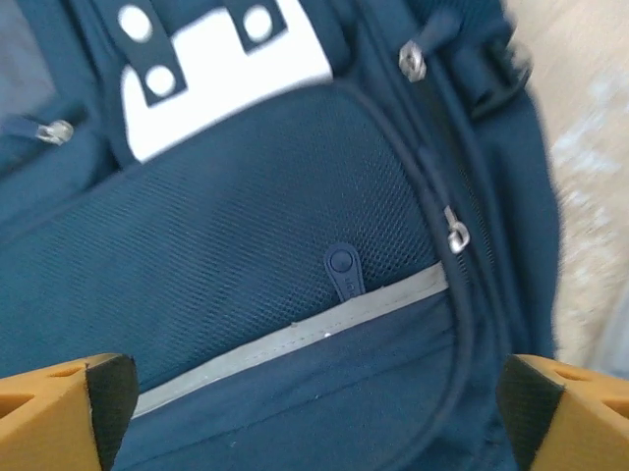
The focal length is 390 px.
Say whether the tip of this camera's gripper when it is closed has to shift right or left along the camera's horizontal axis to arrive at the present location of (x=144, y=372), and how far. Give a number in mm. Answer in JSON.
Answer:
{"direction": "left", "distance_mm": 71}

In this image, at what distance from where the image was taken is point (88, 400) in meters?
0.077

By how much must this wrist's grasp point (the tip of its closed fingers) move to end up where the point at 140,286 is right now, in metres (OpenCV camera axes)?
(-0.076, -0.014, 0.069)

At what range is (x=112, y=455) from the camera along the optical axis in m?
0.086

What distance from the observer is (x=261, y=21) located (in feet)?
0.574

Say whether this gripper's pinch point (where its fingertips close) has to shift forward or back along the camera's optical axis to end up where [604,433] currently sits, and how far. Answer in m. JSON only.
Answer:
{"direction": "back", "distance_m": 0.033}

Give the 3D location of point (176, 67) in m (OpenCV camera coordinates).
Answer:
(-0.068, -0.081, 0.185)

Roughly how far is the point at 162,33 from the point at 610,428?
0.719ft

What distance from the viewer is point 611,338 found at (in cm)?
18.3

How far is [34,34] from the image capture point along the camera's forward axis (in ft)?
0.700

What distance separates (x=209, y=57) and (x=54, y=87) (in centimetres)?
9.4

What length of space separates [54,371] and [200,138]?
0.389 ft

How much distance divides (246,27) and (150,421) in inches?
6.83

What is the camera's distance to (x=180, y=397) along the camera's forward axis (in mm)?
145

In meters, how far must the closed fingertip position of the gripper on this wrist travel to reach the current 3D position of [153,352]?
0.092

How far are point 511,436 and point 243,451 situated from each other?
0.100m

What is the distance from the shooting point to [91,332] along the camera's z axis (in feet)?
0.546

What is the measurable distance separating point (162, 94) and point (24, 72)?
0.097 metres

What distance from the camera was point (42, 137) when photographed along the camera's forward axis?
203 millimetres

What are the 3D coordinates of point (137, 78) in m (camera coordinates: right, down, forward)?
(-0.089, -0.077, 0.189)

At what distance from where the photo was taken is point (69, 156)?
19.9 cm

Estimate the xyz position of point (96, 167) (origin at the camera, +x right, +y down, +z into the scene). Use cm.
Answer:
(-11.3, -3.4, 19.6)
